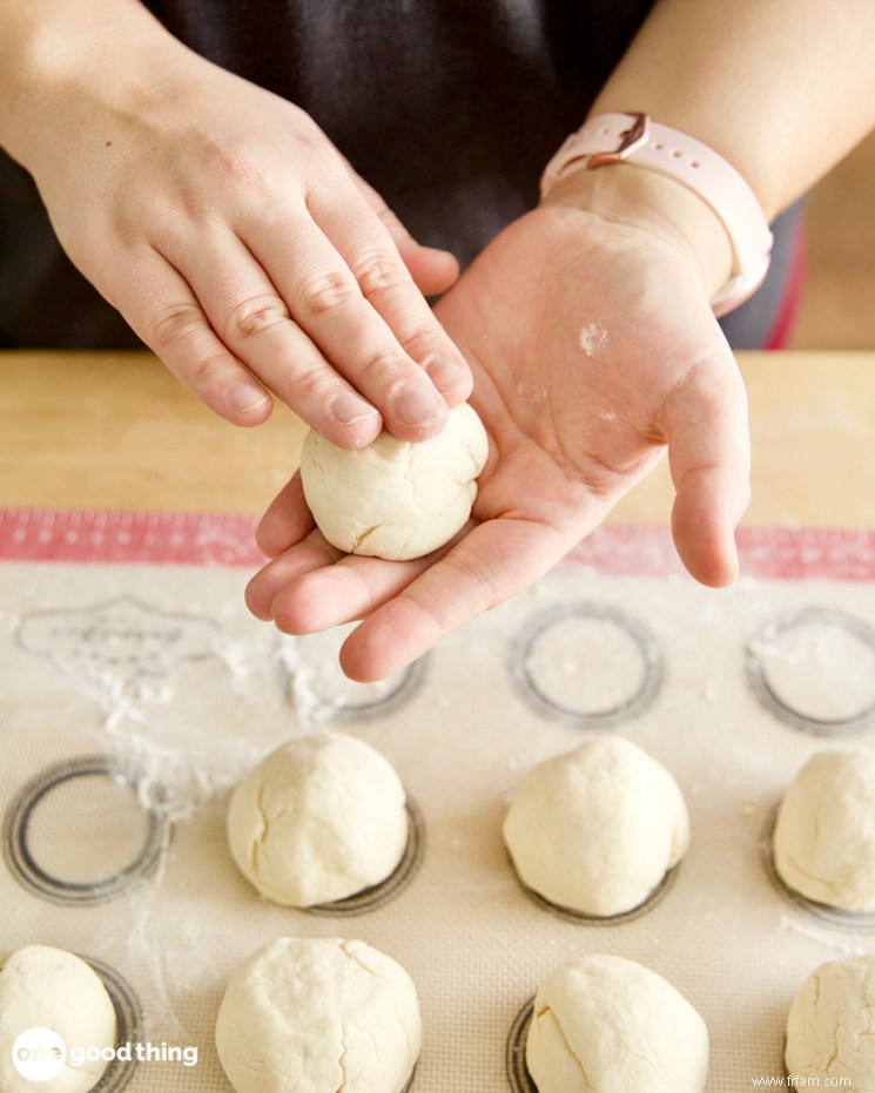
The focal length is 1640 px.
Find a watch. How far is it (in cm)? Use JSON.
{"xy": [688, 173], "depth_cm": 47.8}
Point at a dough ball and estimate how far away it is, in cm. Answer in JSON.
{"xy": [395, 487], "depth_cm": 44.6}
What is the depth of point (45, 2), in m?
0.471
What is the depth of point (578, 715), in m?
0.521
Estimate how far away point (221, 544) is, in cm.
55.7
